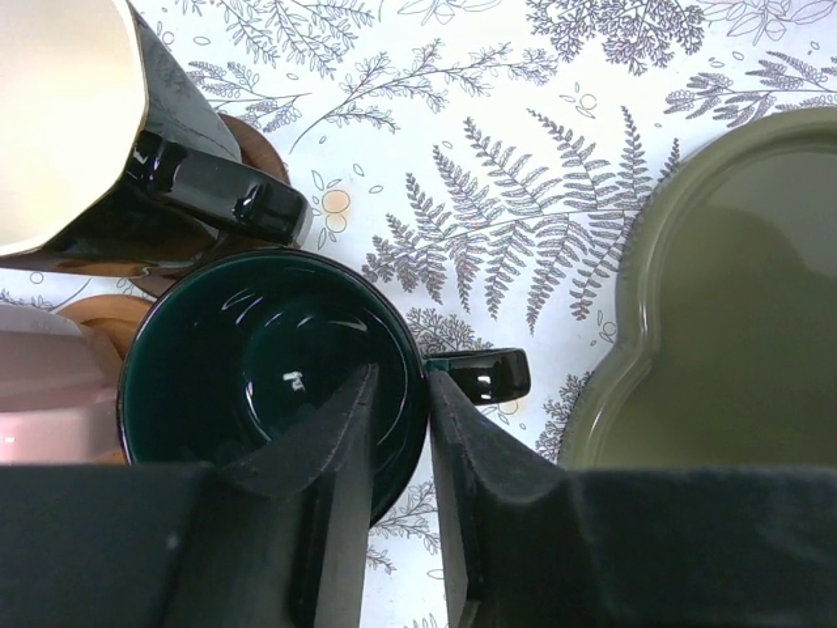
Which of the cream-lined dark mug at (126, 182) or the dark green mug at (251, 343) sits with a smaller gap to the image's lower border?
The dark green mug.
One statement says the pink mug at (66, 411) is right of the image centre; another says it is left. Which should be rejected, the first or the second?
The first.
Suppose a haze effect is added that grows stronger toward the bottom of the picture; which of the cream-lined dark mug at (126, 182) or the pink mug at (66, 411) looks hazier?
The pink mug.
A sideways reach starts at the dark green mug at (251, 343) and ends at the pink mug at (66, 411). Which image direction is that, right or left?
Left.
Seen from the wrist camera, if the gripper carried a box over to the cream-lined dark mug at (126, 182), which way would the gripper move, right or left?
Left.
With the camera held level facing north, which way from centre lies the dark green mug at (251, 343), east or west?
West.
